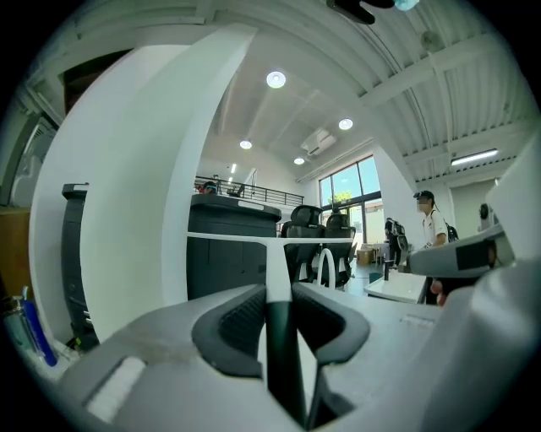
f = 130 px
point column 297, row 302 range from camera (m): 0.09
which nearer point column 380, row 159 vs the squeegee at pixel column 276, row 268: squeegee at pixel column 276, row 268
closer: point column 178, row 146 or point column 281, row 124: point column 178, row 146
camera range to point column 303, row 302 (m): 0.08
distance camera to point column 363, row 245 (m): 4.18
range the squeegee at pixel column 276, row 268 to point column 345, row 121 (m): 5.44
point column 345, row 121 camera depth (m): 3.48
